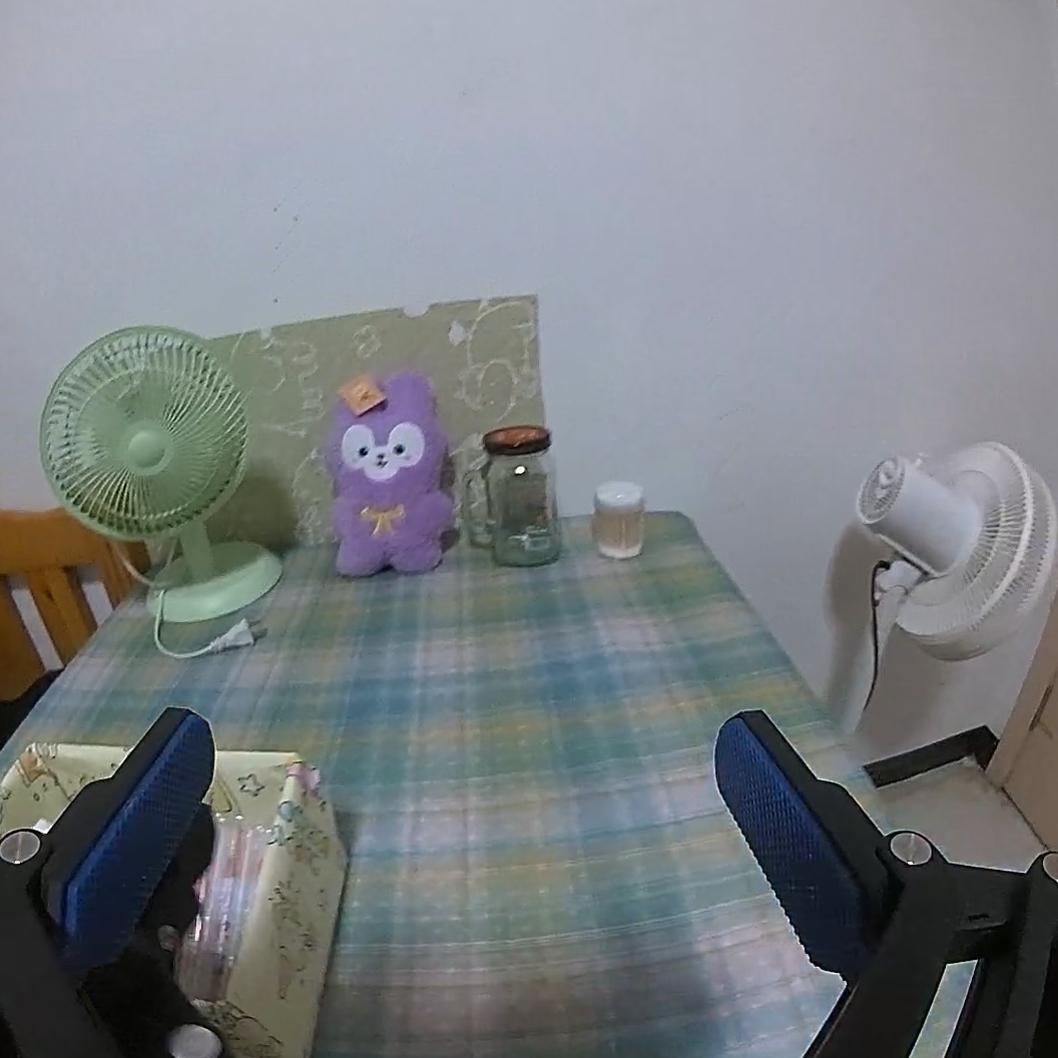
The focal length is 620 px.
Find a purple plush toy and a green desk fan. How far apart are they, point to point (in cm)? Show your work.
Purple plush toy: at (387, 454), depth ≈ 65.8 cm
Green desk fan: at (142, 427), depth ≈ 50.7 cm
Offset in the image plane ≈ 21.3 cm
Depth offset = 65.8 - 50.7 = 15.1 cm
Straight-line distance = √(offset in the image plane² + depth offset²) = √(21.3² + 15.1²) = 26.1 cm
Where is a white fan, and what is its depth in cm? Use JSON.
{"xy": [971, 522], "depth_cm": 56.3}
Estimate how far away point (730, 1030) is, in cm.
20.8
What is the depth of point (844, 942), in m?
0.057
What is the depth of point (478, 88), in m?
0.560
